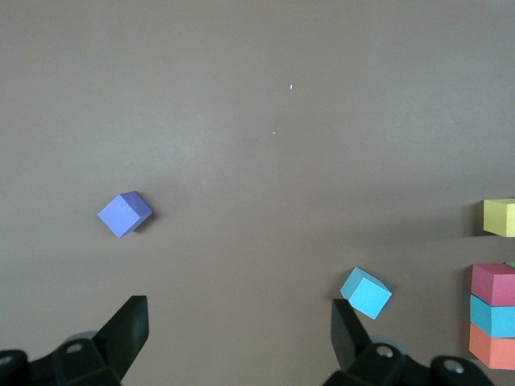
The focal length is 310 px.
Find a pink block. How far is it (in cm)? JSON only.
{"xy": [492, 279], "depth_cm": 55.4}
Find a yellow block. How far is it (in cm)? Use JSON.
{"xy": [500, 211], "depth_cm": 55.3}
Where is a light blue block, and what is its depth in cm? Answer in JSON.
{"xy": [365, 293], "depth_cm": 56.4}
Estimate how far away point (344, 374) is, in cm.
8.7
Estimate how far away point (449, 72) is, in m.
0.57
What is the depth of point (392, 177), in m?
0.60
